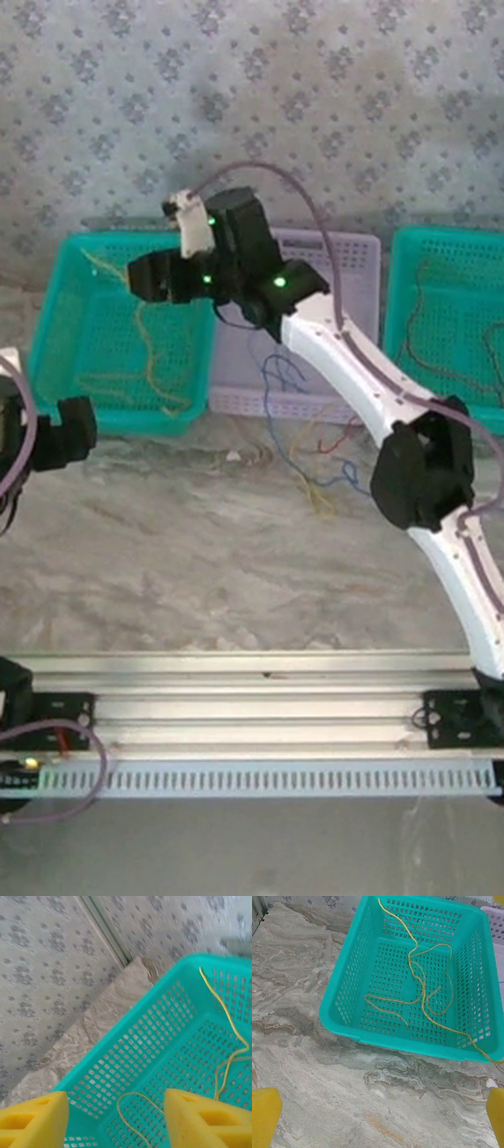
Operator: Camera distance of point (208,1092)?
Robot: Approx. 0.294 m.
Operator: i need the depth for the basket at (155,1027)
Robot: Approx. 0.332 m.
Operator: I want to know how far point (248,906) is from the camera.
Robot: Approx. 0.268 m.
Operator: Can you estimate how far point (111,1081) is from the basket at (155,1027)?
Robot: Approx. 0.112 m.
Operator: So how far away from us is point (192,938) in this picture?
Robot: Approx. 0.378 m.
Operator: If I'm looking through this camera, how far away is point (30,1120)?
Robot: Approx. 0.070 m.
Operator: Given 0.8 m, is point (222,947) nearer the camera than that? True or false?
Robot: True.
